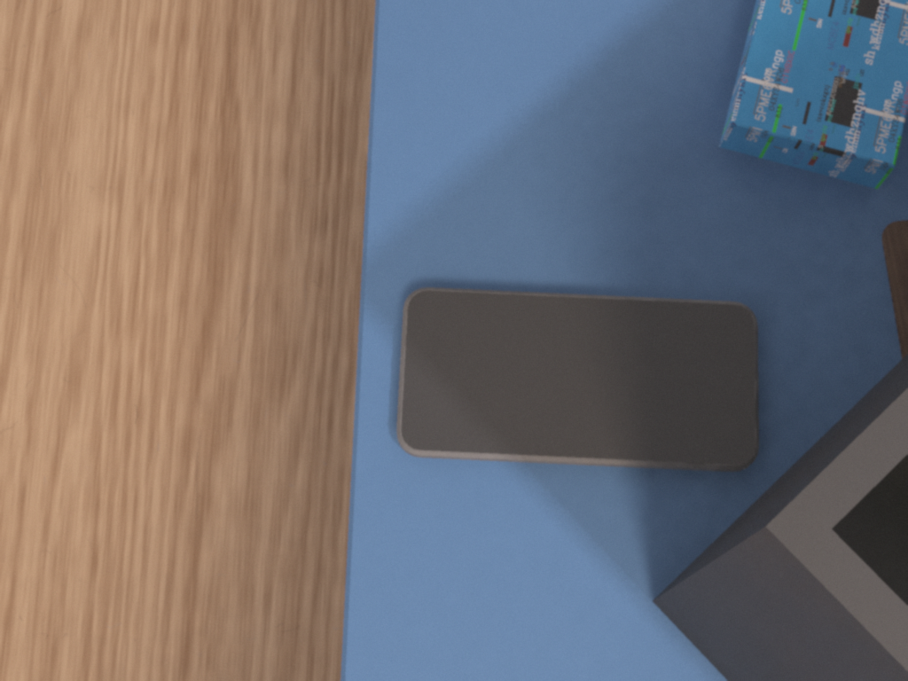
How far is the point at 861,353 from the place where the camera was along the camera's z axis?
657 mm

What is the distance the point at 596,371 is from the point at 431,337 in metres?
0.073

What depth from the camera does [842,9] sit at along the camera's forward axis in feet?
2.197

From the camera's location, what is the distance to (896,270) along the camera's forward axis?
0.666m

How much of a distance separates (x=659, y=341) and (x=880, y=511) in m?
0.117

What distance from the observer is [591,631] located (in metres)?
0.624

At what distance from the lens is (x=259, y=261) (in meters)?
1.334

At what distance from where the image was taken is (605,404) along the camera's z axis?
2.103 feet

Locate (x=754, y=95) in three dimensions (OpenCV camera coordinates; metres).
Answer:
(0.132, -0.108, 0.658)

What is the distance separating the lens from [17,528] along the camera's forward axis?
126.8cm

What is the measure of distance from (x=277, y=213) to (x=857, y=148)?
2.526 ft

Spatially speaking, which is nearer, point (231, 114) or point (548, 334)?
point (548, 334)

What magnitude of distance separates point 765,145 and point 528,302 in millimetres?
128

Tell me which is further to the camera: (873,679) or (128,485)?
(128,485)

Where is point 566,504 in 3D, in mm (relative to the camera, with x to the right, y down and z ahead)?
(48, 70, 638)

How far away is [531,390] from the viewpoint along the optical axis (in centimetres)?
64.2

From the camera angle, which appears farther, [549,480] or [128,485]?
[128,485]
